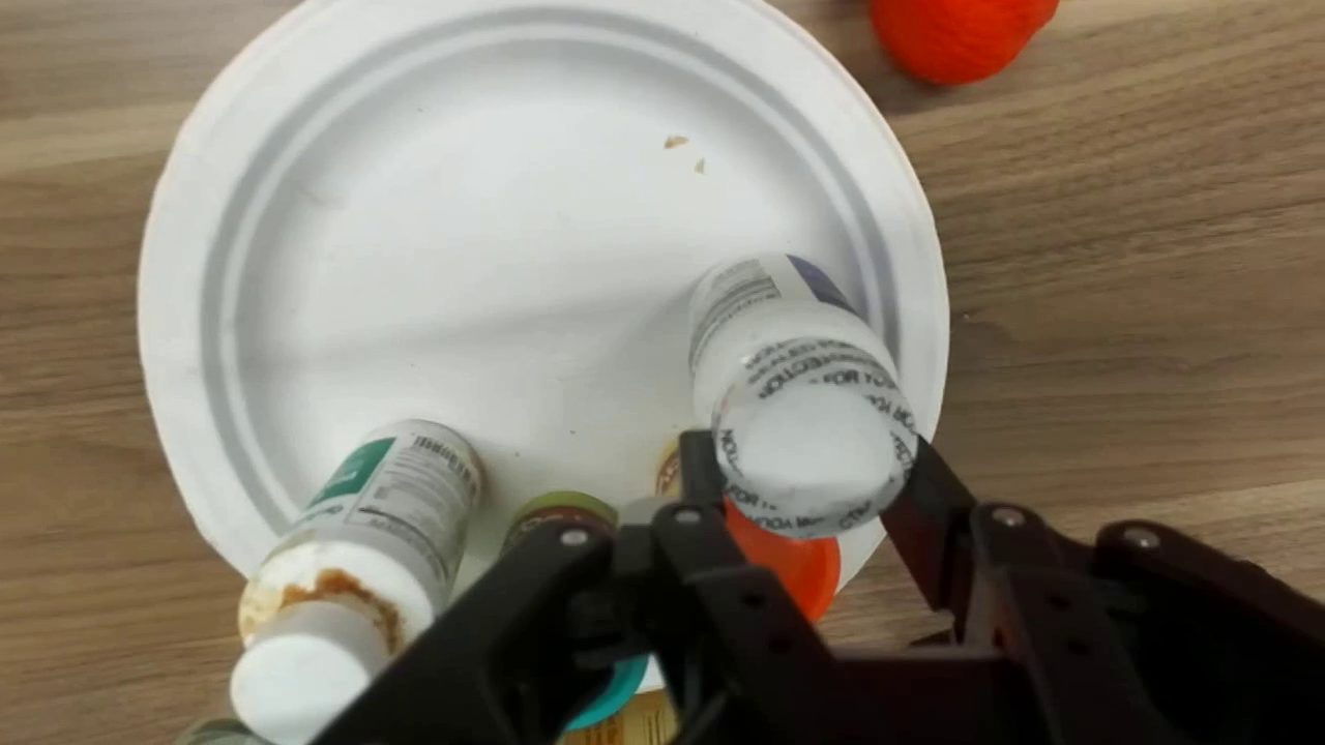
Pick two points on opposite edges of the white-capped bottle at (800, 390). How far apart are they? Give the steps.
True size ≈ 3.9 cm
Edge pixels: (712, 427), (889, 354)
Size in pixels = √((889 − 712)² + (427 − 354)²) = 191 px
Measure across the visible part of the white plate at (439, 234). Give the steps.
True size ≈ 21.0 cm
Edge pixels: (139, 292), (945, 292)
Size in pixels = 945 − 139 = 806 px
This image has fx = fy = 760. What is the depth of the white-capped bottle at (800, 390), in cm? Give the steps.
Depth = focal length × true size ÷ size in pixels = 760 × 3.9 ÷ 191 = 15.5 cm
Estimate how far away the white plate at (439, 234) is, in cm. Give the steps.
Depth = focal length × true size ÷ size in pixels = 760 × 21.0 ÷ 806 = 19.8 cm
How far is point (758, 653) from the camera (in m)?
0.09
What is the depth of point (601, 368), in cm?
22.7
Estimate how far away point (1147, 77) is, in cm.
21.0
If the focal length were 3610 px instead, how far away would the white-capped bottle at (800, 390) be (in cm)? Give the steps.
Depth = focal length × true size ÷ size in pixels = 3610 × 3.9 ÷ 191 = 73.7 cm
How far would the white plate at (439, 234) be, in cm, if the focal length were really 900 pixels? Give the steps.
Depth = focal length × true size ÷ size in pixels = 900 × 21.0 ÷ 806 = 23.4 cm
